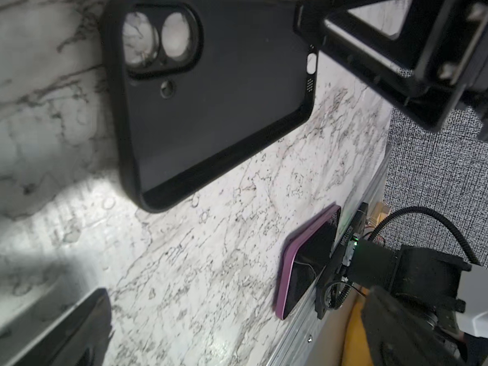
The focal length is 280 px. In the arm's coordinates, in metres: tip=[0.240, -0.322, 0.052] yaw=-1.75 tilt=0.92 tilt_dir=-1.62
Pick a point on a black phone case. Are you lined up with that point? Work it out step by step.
Black phone case: pixel (242, 84)
Going straight down, the gripper lands at: (148, 249)
Error right in the picture ≈ 0.059 m
Error up in the picture ≈ 0.060 m
Picture right, in the arm's axes = (cos(yaw), sin(yaw)) = (cos(-1.75), sin(-1.75)) = (-0.178, -0.984)
Picture up, in the arm's axes = (-sin(yaw), cos(yaw)) = (0.984, -0.178)
Move = error right · picture right + error up · picture up = 0.059 · (-0.178, -0.984) + 0.060 · (0.984, -0.178) = (0.049, -0.069) m
Target = tip + move = (0.240, -0.322) + (0.049, -0.069) = (0.289, -0.391) m
Distance to move = √(0.049² + (-0.069)²) = 0.085 m
Lined up (within 0.02 m)? 0.085 ≥ 0.02, so no
